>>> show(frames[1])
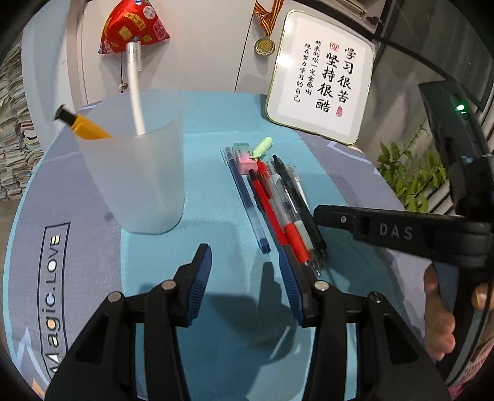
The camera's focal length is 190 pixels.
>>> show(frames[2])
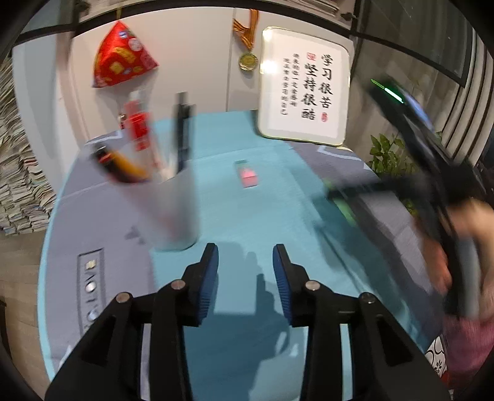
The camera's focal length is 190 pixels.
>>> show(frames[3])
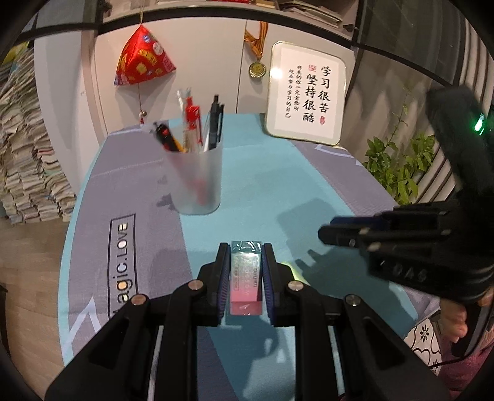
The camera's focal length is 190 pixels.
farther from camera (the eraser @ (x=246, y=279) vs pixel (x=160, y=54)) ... pixel (x=160, y=54)
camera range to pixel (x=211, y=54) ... 484mm
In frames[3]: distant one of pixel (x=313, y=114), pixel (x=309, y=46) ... pixel (x=309, y=46)
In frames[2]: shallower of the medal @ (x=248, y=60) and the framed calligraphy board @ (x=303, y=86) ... the framed calligraphy board
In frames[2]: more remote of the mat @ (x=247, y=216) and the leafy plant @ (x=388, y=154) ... the leafy plant
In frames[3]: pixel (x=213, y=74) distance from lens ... 542mm
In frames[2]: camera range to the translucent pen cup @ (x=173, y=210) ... 139mm
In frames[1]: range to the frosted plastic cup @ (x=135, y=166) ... 86mm
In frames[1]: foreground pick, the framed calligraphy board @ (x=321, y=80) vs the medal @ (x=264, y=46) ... the framed calligraphy board
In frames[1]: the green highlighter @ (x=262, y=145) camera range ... 227mm
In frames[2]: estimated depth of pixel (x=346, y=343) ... 124mm
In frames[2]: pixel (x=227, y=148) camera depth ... 309mm
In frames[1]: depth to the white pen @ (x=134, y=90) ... 100mm
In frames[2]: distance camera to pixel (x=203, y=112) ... 594mm
